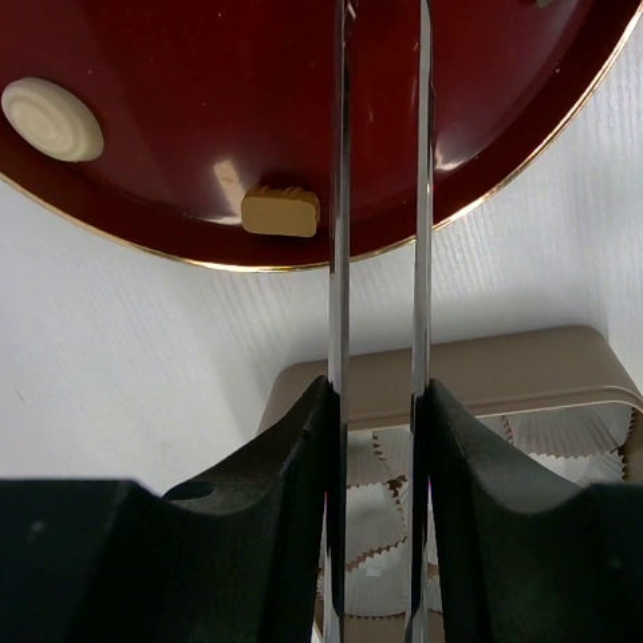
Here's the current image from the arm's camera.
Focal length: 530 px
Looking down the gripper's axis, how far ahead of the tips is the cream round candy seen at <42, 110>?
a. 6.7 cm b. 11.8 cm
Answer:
b
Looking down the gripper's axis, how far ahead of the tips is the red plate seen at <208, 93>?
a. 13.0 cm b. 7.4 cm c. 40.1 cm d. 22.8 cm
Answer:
a
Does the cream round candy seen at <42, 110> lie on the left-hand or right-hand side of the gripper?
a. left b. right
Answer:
a
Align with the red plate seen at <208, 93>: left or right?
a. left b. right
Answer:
a
